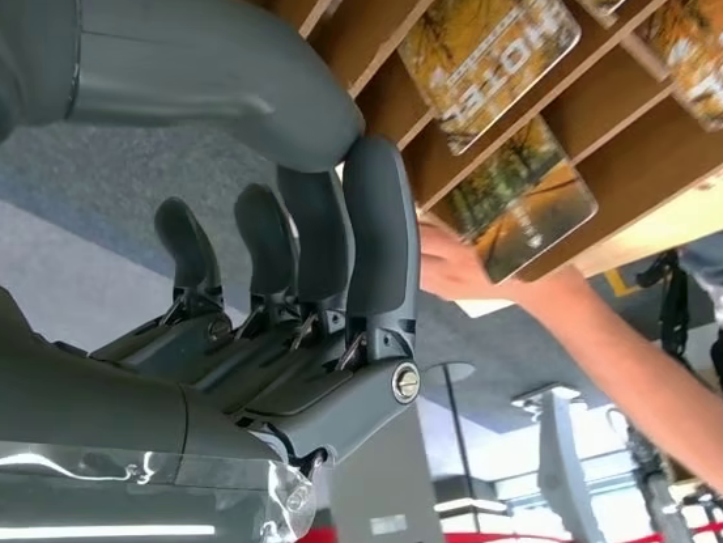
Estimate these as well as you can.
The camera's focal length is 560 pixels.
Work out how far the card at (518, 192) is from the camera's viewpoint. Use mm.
220 millimeters.
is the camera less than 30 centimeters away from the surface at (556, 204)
Yes.
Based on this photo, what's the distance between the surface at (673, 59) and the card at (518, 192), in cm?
6.8 centimeters.
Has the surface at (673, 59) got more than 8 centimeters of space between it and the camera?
Yes.
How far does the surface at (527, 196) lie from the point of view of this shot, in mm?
218 millimeters.
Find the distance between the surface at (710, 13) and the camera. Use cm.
17.3 centimeters.
